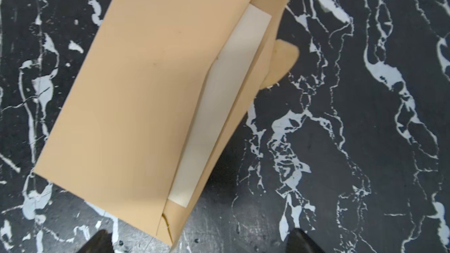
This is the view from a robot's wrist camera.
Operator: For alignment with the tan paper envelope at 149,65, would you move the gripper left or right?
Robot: left
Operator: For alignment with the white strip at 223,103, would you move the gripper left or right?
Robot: right
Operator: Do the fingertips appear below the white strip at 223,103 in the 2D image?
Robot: yes
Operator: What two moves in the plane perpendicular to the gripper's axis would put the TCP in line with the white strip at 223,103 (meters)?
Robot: right 0.015 m, then up 0.022 m
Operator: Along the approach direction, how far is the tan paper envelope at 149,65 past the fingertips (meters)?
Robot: 0.093 m
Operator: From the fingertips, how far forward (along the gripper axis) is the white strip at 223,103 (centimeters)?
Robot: 8.2 cm
